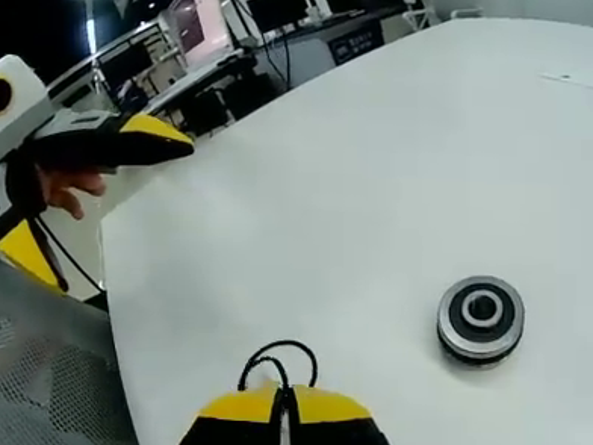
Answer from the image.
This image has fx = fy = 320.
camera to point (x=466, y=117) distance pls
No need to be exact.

~29 cm

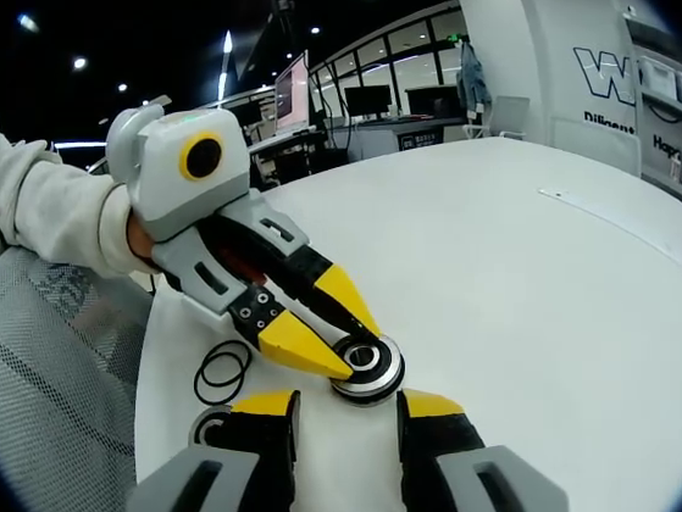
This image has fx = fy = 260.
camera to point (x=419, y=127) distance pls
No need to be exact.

~194 cm

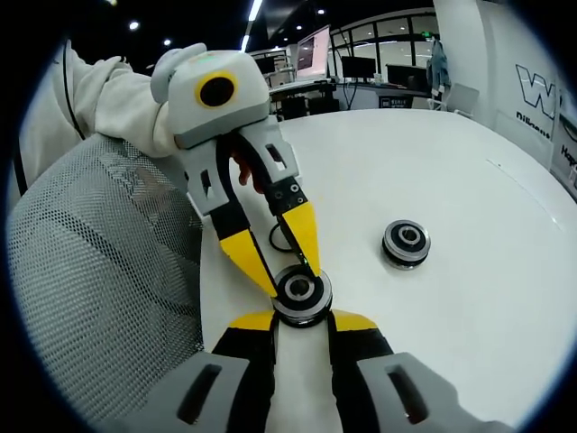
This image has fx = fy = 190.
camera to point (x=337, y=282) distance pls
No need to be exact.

~14 cm

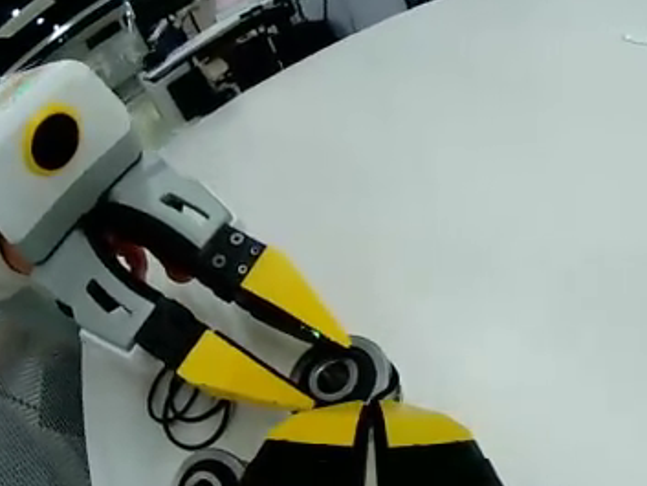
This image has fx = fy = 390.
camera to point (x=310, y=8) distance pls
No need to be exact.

~233 cm

